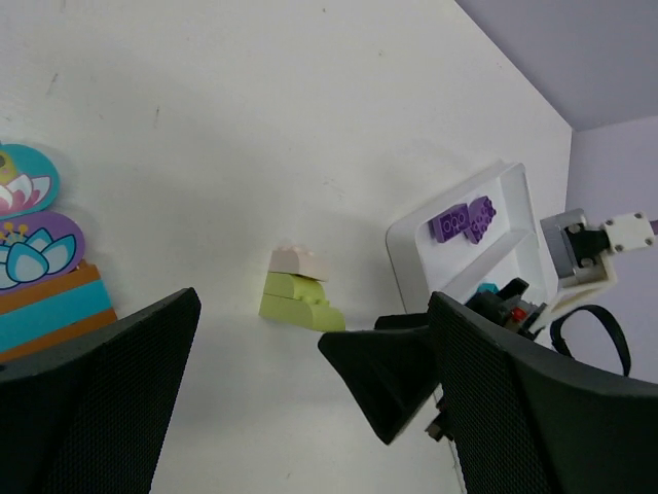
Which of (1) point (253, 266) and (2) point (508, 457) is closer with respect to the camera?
(2) point (508, 457)

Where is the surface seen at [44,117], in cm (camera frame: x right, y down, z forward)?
(-17.9, -8.3, 25.2)

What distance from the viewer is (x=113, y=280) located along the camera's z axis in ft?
0.91

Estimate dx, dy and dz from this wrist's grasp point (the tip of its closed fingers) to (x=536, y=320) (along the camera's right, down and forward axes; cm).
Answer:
(11.8, 2.1, 6.6)

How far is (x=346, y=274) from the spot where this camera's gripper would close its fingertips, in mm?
264

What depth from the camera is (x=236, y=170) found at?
0.34 m

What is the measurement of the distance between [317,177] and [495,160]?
0.34 m

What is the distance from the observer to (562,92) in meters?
0.69

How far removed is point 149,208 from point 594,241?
282mm

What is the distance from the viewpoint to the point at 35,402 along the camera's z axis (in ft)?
0.22

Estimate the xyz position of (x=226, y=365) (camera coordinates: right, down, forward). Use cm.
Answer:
(-8.3, 9.6, 33.0)

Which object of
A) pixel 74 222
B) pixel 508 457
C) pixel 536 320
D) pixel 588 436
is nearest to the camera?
pixel 588 436

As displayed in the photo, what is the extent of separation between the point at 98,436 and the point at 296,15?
38.6 centimetres

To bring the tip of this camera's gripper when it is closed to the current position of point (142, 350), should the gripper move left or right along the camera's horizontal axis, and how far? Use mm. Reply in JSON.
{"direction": "left", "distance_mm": 43}

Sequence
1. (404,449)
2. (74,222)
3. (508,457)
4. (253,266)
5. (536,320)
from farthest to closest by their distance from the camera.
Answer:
(404,449), (253,266), (74,222), (536,320), (508,457)

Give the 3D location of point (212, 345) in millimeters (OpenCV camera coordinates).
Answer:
(-93, 77, 322)

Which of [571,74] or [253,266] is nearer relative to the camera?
[253,266]

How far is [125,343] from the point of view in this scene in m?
0.10

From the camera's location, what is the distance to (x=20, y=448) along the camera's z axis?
0.07m

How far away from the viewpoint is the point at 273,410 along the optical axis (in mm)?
358

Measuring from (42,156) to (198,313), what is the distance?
15.8 centimetres

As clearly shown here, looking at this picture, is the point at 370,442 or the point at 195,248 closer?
the point at 195,248

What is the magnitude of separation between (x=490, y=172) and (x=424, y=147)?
0.13m

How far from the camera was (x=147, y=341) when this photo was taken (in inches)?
4.30

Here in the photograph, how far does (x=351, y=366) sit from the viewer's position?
252 millimetres

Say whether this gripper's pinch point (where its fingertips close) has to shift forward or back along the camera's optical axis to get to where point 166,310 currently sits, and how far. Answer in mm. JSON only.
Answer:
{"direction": "back", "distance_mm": 27}

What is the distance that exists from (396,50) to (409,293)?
277 mm
